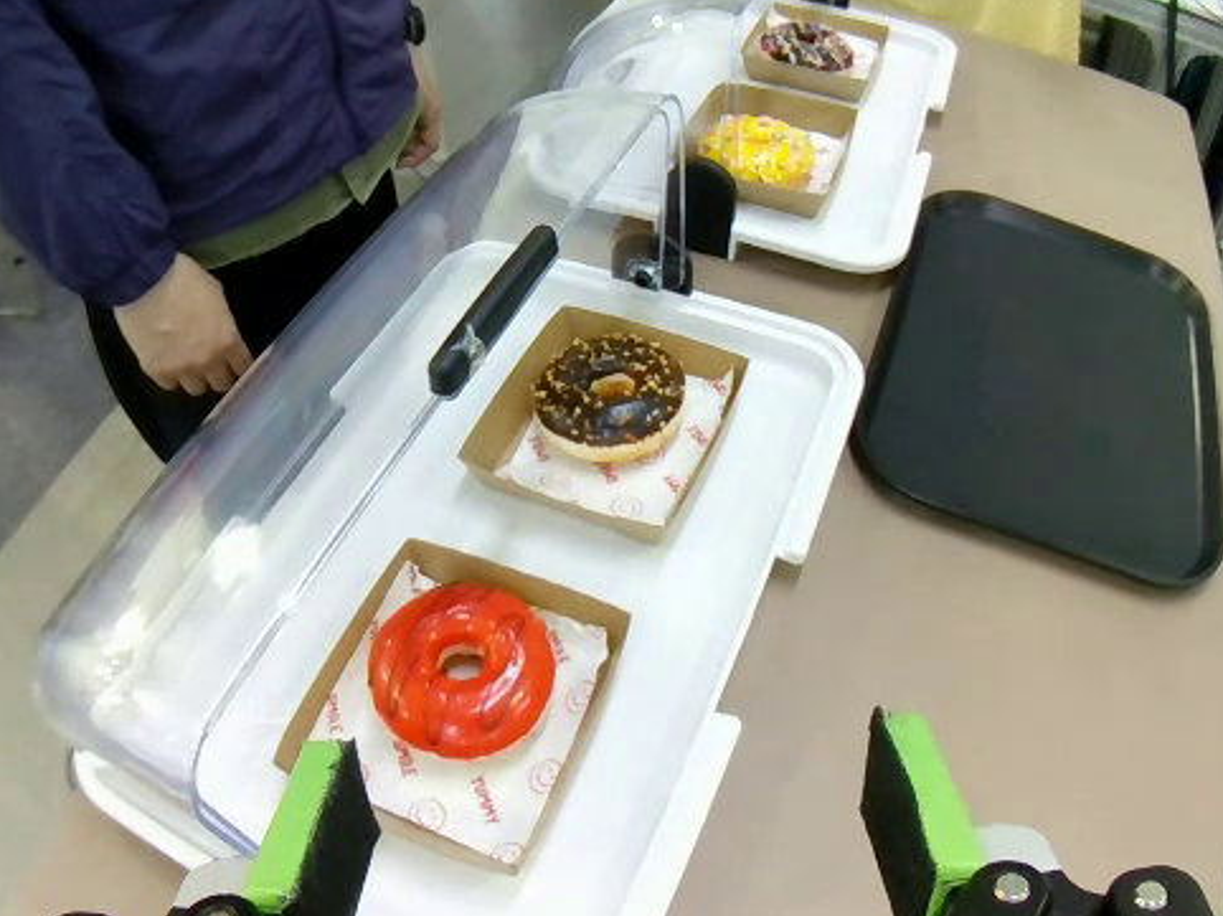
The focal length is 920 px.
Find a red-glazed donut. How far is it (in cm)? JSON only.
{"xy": [440, 711], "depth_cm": 41.9}
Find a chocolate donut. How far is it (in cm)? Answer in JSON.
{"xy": [610, 394], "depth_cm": 55.2}
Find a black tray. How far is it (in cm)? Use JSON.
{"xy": [1039, 404], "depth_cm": 56.6}
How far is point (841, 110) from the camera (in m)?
0.758
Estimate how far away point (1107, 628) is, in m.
0.461
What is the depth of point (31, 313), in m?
2.137
